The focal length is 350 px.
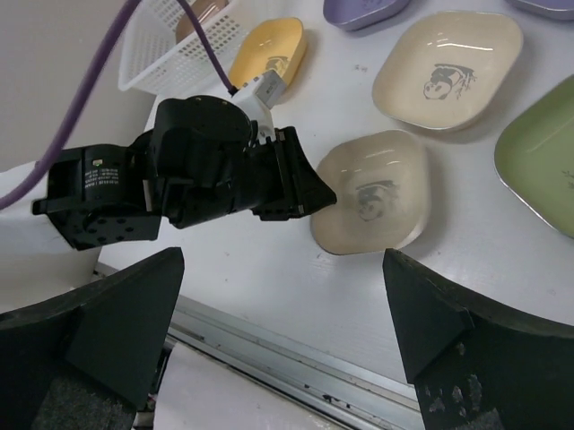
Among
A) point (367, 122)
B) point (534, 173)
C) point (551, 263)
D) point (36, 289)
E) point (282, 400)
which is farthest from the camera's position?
point (36, 289)

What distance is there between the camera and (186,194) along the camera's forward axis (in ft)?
0.957

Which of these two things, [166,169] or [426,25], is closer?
[166,169]

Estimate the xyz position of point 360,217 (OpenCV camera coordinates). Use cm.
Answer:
(8.0, 0.6, 42.9)

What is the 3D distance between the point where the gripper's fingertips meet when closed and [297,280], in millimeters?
314

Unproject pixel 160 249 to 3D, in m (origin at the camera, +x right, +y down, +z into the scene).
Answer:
(-0.249, 0.068, 0.647)

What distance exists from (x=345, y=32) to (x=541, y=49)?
27.2 cm

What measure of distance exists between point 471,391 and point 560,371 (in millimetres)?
27

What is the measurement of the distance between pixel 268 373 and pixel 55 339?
0.419 meters

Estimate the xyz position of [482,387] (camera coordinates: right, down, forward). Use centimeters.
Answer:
(3.8, 3.5, 7.0)

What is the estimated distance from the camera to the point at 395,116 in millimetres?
433

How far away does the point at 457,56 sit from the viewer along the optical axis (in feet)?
1.375

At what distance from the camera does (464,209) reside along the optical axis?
0.365 metres

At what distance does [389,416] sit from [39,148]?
78.7cm

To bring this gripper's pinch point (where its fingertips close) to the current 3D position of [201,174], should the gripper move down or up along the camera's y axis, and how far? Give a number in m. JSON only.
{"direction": "up", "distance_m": 0.049}

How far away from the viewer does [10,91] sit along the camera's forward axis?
66.6 centimetres

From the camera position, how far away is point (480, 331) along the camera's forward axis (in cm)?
7.1

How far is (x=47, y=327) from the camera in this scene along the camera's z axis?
2.72 inches

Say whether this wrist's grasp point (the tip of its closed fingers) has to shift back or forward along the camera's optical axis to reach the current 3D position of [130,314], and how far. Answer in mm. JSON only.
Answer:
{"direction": "back", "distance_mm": 47}

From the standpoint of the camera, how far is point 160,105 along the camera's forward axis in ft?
0.855

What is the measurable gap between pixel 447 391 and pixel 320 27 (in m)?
0.601

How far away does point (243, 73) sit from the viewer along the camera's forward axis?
0.635m

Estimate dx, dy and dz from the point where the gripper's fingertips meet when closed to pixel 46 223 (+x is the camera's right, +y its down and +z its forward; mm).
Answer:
(-176, -11, 105)

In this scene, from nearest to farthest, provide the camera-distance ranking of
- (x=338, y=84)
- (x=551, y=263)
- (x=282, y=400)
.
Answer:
1. (x=551, y=263)
2. (x=282, y=400)
3. (x=338, y=84)

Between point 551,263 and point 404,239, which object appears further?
point 404,239

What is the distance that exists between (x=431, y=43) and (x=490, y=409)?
1.558ft

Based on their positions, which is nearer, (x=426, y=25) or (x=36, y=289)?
(x=426, y=25)
